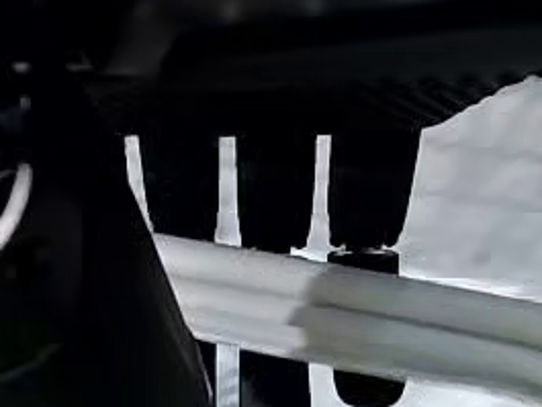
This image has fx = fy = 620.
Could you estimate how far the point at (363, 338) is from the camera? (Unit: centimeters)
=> Looks like 10.9 cm.
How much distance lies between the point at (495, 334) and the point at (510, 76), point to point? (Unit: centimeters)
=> It's about 5.2 cm.
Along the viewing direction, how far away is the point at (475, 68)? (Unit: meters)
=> It's 0.070 m away.
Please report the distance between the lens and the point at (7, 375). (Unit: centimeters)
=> I'd say 5.3 cm.
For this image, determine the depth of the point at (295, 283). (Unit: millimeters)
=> Close to 109 mm.
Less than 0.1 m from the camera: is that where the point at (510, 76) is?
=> yep
